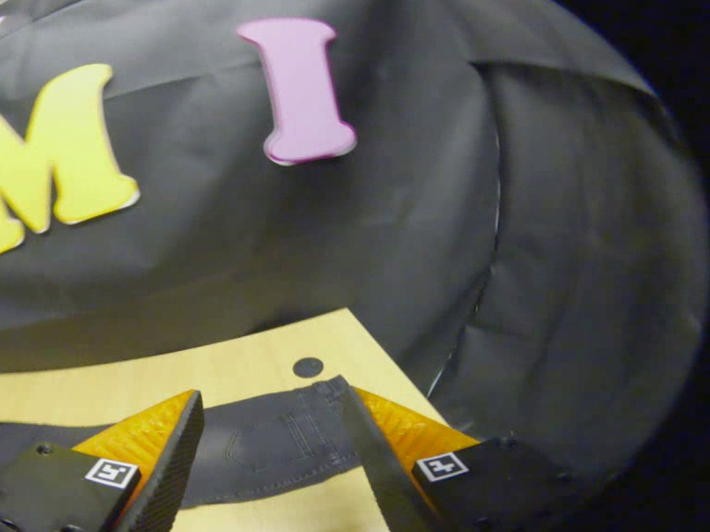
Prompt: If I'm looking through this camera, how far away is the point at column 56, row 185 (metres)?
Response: Maybe 0.265 metres.

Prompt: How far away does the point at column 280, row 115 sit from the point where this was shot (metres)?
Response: I'd estimate 0.402 metres.

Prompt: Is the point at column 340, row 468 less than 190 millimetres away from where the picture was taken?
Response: No

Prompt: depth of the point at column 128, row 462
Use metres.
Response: I'd say 0.053 metres.

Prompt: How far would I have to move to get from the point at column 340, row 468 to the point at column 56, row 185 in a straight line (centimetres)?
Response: It's about 62.4 centimetres.

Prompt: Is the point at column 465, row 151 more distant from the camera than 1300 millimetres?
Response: No

